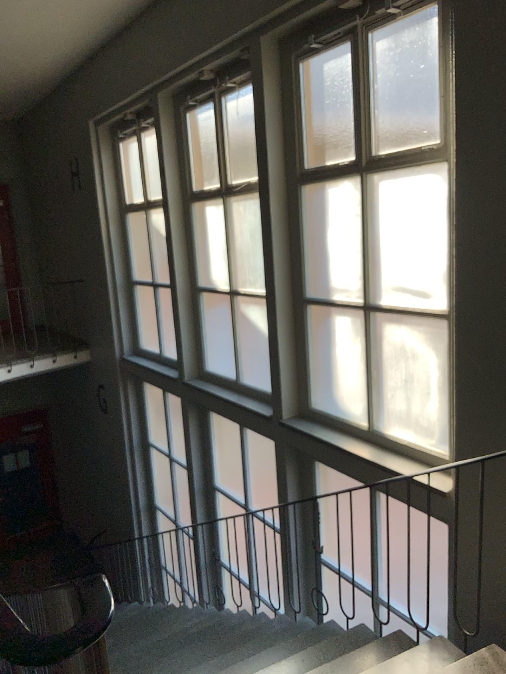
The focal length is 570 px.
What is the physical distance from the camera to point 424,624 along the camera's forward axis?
3447mm

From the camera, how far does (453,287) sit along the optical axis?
2703 millimetres

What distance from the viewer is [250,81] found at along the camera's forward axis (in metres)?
4.11

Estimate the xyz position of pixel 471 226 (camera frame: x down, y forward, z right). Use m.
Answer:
(-0.49, 2.58, 0.99)

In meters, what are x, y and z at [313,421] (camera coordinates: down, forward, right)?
(0.64, 4.18, 0.44)

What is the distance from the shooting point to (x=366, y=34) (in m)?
3.28

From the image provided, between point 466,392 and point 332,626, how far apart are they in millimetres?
1986

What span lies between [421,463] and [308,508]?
138cm

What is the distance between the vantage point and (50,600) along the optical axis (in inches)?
116

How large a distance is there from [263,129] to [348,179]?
79cm

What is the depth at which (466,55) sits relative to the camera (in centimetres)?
251

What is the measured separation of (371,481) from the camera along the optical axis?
11.7 feet

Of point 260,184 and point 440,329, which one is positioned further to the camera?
point 260,184

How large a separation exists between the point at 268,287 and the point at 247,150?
1.38m

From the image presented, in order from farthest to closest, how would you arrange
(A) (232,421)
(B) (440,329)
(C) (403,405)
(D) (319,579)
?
(A) (232,421) > (D) (319,579) > (C) (403,405) > (B) (440,329)

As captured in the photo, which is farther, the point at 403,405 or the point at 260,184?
the point at 260,184

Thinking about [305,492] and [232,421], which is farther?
[232,421]

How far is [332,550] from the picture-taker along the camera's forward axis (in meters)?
4.29

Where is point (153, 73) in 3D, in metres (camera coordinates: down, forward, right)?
(-2.30, 4.99, -0.89)

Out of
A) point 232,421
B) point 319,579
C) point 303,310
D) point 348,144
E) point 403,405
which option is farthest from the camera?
point 232,421

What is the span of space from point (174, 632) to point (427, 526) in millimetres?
2248

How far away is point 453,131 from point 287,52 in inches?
65.7

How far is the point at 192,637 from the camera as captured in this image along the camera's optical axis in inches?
167
